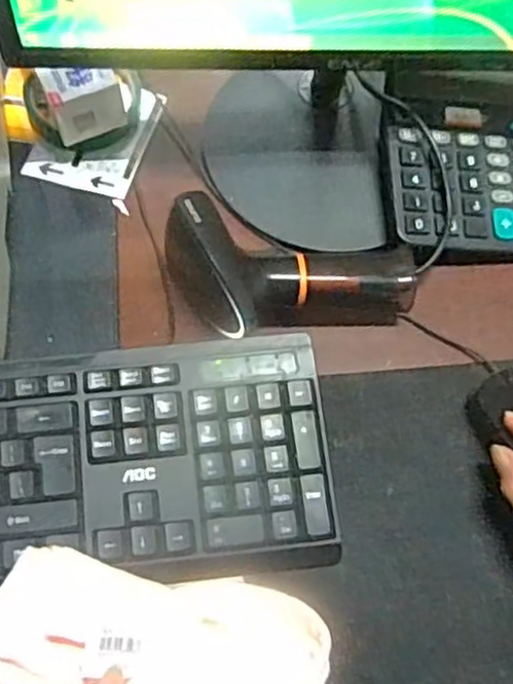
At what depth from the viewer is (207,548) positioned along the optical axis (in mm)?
406

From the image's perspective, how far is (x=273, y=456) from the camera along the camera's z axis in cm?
42.4

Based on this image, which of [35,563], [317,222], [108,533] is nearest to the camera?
[35,563]

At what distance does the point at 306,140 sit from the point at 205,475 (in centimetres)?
27.2

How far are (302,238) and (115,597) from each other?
0.279 m

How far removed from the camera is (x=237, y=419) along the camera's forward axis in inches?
16.87

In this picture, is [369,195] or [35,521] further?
[369,195]

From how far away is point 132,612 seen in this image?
352mm

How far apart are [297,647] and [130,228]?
0.299 meters

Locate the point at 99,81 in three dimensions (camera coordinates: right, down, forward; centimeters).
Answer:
(-10.7, -17.6, 49.4)

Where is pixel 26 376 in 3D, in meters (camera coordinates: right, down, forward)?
(-0.137, 0.021, 0.426)

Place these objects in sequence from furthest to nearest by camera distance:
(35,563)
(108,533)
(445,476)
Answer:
(445,476) → (108,533) → (35,563)

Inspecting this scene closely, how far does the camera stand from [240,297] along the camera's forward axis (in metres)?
0.444

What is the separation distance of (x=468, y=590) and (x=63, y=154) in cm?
40.1

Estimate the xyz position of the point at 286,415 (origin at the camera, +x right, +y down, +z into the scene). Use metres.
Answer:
(0.017, 0.044, 0.432)

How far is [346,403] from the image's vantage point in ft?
1.533

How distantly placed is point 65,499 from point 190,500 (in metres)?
0.071

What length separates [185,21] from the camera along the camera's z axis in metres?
0.438

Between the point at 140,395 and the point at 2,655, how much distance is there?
0.520ft

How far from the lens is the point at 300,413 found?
1.422ft

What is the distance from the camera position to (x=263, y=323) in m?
0.452

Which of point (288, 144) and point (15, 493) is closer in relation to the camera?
point (15, 493)

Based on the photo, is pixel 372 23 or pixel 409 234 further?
pixel 409 234
